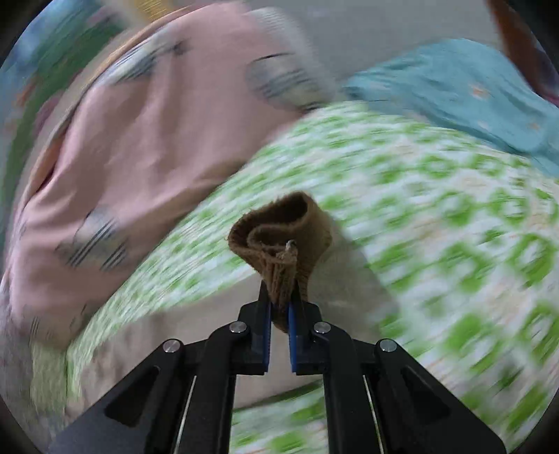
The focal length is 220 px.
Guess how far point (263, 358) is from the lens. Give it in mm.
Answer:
66 mm
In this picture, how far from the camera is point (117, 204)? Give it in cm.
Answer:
35.2 cm
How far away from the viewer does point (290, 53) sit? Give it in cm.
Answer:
38.2 cm
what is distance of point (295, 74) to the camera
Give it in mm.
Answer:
397 mm
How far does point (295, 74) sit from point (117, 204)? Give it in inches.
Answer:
18.8 in
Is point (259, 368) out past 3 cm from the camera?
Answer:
yes
